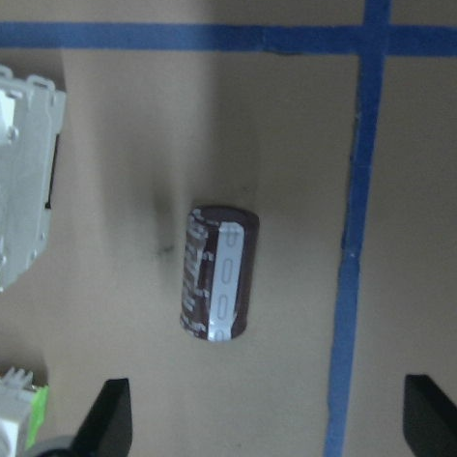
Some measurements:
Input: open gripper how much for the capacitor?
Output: 2.8 cm
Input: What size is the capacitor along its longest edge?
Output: 5.6 cm
